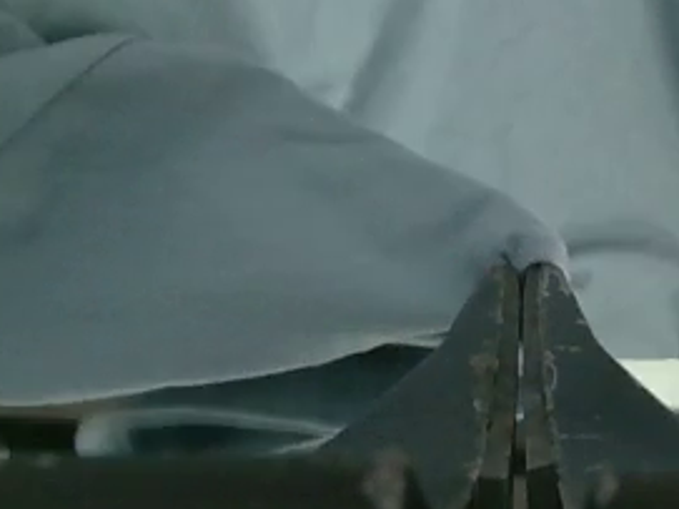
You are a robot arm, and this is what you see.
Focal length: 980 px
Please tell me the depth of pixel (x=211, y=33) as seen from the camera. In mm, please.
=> Looks like 298 millimeters.
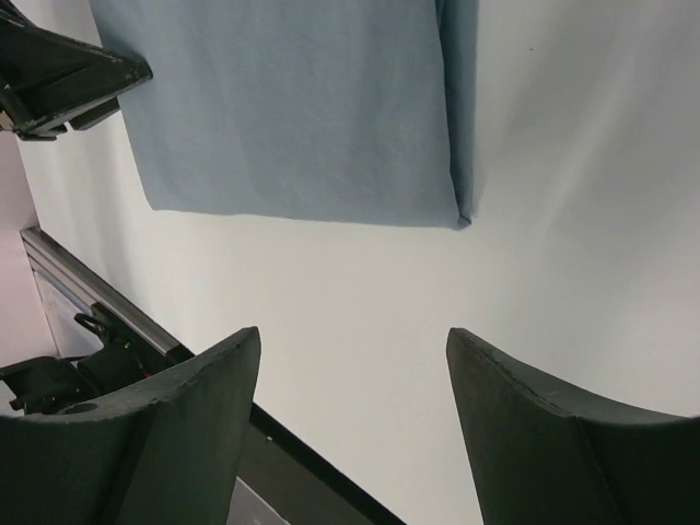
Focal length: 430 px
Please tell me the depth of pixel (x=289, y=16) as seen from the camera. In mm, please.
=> Looks like 225 millimeters.
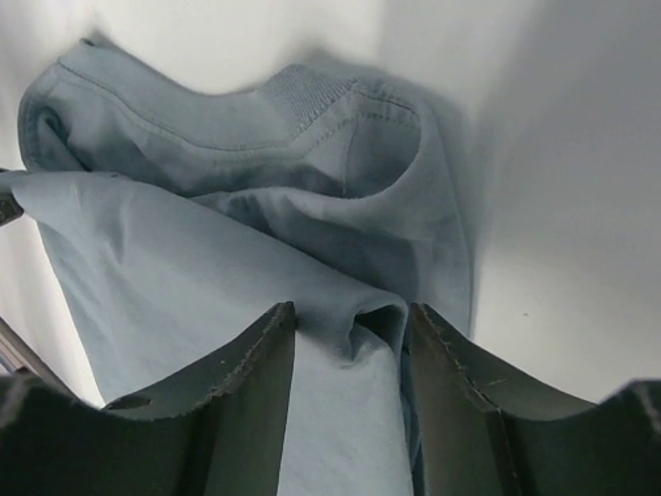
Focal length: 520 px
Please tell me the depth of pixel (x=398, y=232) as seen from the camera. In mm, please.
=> Looks like 176 millimeters.
